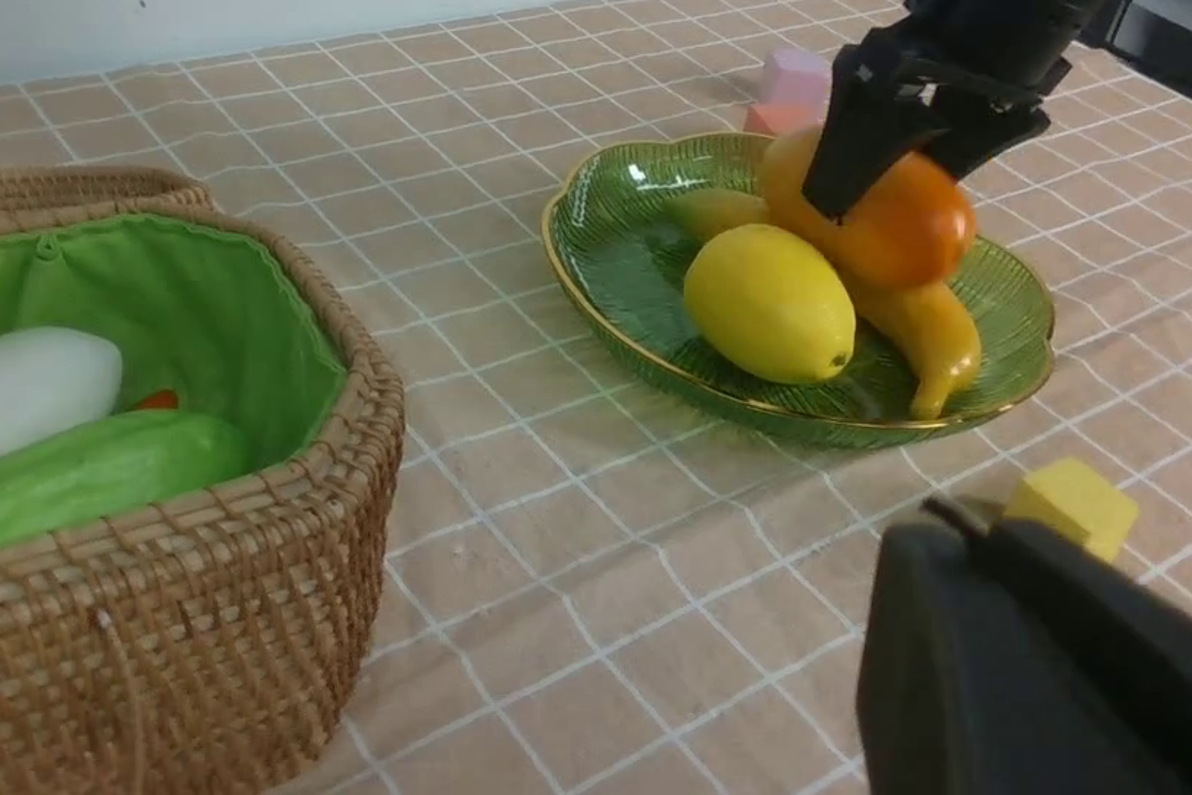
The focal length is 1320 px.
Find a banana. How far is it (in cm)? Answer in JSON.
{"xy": [921, 317], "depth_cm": 63.1}
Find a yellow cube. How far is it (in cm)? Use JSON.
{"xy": [1070, 497], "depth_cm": 53.9}
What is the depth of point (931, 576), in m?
0.104
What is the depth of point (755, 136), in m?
0.785
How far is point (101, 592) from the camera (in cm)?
33.8
